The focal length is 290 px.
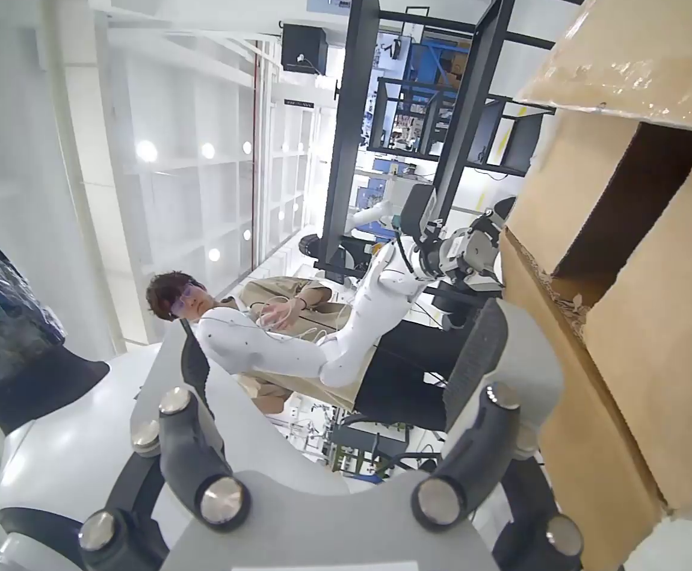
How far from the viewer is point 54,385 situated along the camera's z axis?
331mm

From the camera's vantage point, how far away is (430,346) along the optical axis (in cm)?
98.8

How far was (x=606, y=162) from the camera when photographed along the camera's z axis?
0.19 m

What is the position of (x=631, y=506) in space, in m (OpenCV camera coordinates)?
(0.125, 0.097, 0.114)

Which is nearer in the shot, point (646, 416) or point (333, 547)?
point (333, 547)

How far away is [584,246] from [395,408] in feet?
2.82

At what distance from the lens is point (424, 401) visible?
939 millimetres

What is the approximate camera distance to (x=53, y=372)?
0.34 metres

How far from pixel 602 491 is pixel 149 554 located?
0.19m

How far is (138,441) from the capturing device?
0.249 ft

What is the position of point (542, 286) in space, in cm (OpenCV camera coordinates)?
(15.2, 0.2, 22.3)

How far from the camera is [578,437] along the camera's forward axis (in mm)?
158

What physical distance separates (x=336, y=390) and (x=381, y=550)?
0.95 m

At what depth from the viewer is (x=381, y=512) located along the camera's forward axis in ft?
0.18

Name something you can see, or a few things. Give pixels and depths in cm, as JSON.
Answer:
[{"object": "box", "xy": [660, 310], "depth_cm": 12.7}]

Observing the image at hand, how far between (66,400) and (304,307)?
803 mm

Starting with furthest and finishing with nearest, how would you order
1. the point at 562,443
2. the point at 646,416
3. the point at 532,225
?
the point at 532,225 → the point at 562,443 → the point at 646,416

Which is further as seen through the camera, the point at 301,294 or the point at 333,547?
the point at 301,294
